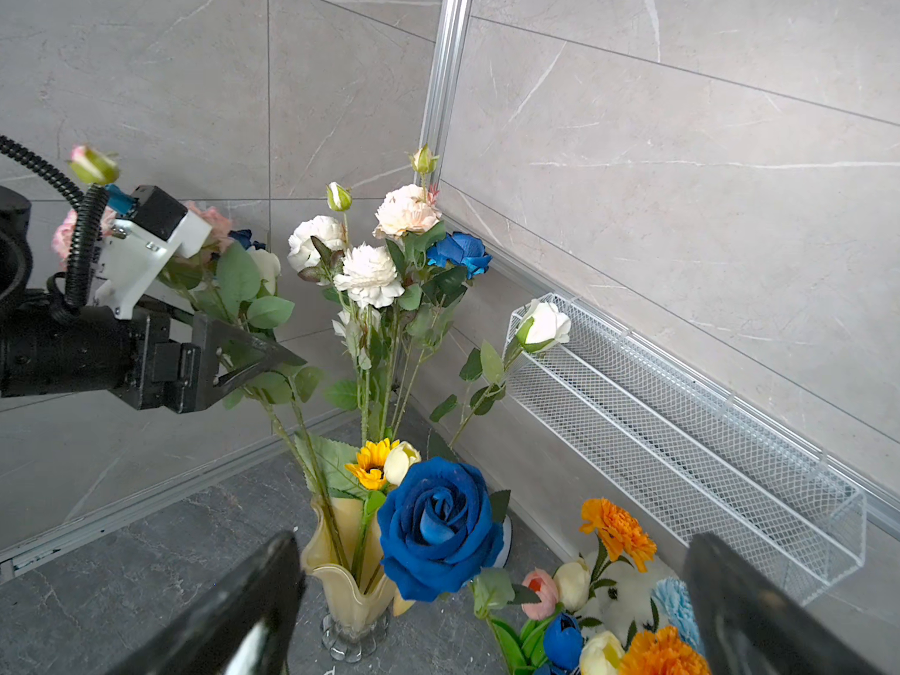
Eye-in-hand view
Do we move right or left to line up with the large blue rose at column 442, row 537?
Left.

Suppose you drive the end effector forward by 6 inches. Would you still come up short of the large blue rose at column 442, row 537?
Nope.

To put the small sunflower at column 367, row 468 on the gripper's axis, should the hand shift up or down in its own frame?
Down.

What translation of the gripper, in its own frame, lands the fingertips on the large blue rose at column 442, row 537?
1.3 inches to the left; 3.9 inches down; 3.0 inches forward.

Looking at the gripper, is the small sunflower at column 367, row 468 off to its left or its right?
Left.

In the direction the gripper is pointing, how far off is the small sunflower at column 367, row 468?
Approx. 11.0 inches.

